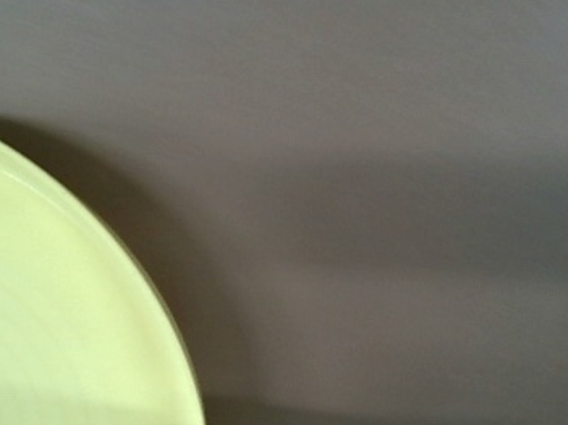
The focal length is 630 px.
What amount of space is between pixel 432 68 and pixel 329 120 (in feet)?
0.090

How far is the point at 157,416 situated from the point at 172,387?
0.010m

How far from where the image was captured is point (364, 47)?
0.155m

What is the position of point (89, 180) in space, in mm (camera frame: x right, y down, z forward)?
(-51, -8, 161)

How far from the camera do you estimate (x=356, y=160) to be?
0.159m

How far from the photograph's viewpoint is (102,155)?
160 millimetres

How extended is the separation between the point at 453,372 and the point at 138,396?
0.279 feet

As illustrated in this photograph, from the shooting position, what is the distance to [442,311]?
16.6 cm

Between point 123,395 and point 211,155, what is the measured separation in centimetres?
6.8

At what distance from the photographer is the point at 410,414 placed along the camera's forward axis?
172mm

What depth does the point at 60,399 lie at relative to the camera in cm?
16.5

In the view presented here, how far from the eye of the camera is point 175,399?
15.9 cm

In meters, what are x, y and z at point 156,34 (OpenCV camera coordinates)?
(-0.031, -0.043, 0.155)

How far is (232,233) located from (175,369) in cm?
3.8

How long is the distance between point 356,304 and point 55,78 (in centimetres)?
9.7

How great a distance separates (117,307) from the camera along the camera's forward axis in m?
0.158

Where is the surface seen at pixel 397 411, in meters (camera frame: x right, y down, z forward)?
(0.031, 0.055, 0.171)

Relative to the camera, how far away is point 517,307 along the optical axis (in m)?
0.166
